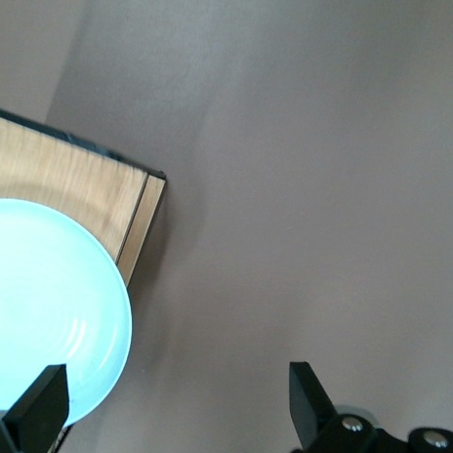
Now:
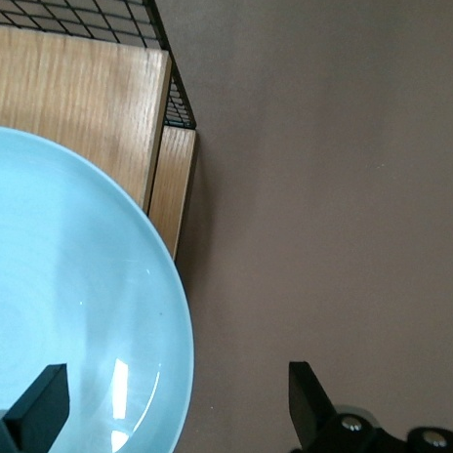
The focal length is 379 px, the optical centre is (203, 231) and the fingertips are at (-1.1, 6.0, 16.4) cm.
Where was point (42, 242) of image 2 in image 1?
[58, 268]
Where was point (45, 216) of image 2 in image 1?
[60, 253]
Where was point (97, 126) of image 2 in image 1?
[98, 207]
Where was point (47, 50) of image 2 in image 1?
[76, 157]
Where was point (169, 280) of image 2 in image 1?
[124, 301]
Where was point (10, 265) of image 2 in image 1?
[35, 276]
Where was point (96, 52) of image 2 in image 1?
[104, 164]
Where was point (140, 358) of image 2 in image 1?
[101, 338]
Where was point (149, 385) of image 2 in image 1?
[104, 353]
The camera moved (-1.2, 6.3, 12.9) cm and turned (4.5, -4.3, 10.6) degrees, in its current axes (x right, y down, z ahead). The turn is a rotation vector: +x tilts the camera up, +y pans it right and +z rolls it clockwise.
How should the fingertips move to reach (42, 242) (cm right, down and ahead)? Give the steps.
In image 1: (58, 268)
Lens distortion: small
Corrected for the turn = (58, 268) rotated by (-4.5, 4.3, -10.6) degrees = (100, 320)
Parallax in y = 320 − 242 = 78 px
Pixels from centre = 320 − 231 = 89 px
Depth = (focal length × move down − pixels from centre × move ahead) / parallax = (379 × 6.3 − 89 × 12.9) / 78 = (2387.7 − 1148.1) / 78 = 1239.6 / 78 = 15.9 cm
Right of the camera = (x − centre x) × depth / focal length = (42 − 203) × 15.9 / 379 = -6.8 cm
Down from the camera = (y − centre y) × depth / focal length = (242 − 231) × 15.9 / 379 = 0.5 cm
From the fingertips = (right, down, depth) − fingertips = (-6.8, 0.5, 15.9) − (-1.1, 6.0, 16.4) = (-5.7, -5.5, -0.5) cm
Is that point where the fingertips would close? no
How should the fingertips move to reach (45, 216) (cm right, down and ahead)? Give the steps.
In image 1: (60, 253)
Lens distortion: small
Corrected for the turn = (60, 253) rotated by (-4.5, 4.3, -10.6) degrees = (99, 305)
Parallax in y = 305 − 216 = 89 px
Pixels from centre = 305 − 231 = 74 px
Depth = (focal length × move down − pixels from centre × move ahead) / parallax = (379 × 6.3 − 74 × 12.9) / 89 = (2387.7 − 954.6) / 89 = 1433.1 / 89 = 16.1 cm
Right of the camera = (x − centre x) × depth / focal length = (45 − 203) × 16.1 / 379 = -6.7 cm
Down from the camera = (y − centre y) × depth / focal length = (216 − 231) × 16.1 / 379 = -0.6 cm
From the fingertips = (right, down, depth) − fingertips = (-6.7, -0.6, 16.1) − (-1.1, 6.0, 16.4) = (-5.6, -6.6, -0.3) cm
Is that point where the fingertips would close? no
